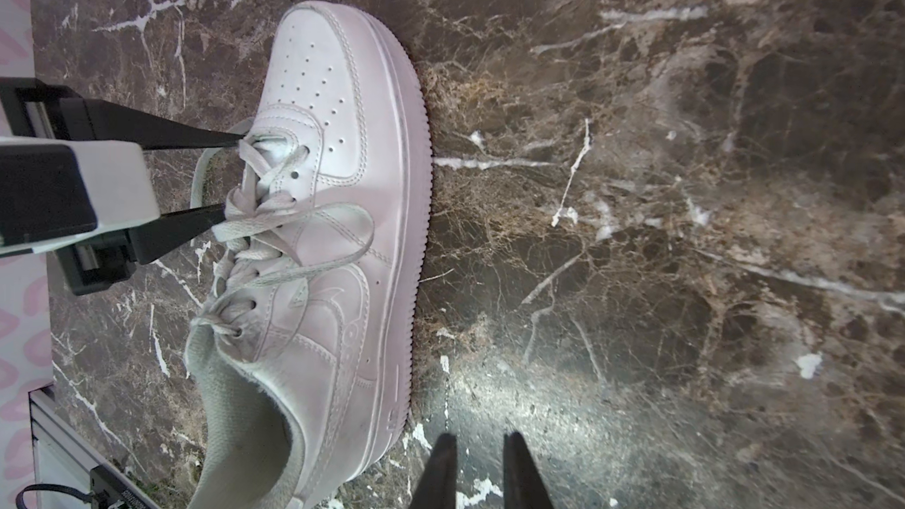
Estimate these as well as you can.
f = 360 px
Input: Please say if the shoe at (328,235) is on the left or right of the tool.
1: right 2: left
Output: 2
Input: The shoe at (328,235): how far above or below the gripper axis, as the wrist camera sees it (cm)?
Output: up: 0.6 centimetres
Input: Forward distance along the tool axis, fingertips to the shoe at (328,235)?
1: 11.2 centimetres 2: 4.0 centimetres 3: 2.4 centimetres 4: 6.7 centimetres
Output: 1
